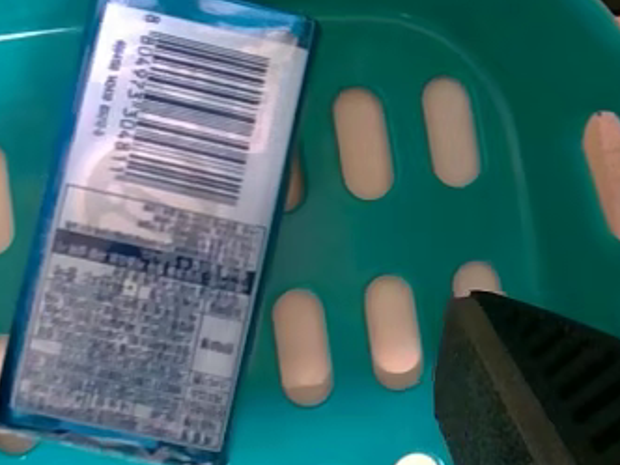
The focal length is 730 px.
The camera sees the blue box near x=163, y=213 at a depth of one hundred sixteen millimetres.
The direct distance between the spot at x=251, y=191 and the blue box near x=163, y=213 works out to fifteen millimetres.
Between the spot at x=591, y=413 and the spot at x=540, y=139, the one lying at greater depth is the spot at x=540, y=139.
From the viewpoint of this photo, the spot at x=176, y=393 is one hundred fifteen millimetres away.
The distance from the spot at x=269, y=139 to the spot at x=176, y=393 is forty-four millimetres.
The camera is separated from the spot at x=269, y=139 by one hundred nineteen millimetres.
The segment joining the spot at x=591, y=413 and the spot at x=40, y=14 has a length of one hundred eleven millimetres.
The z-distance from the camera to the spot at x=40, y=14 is one hundred thirty millimetres.
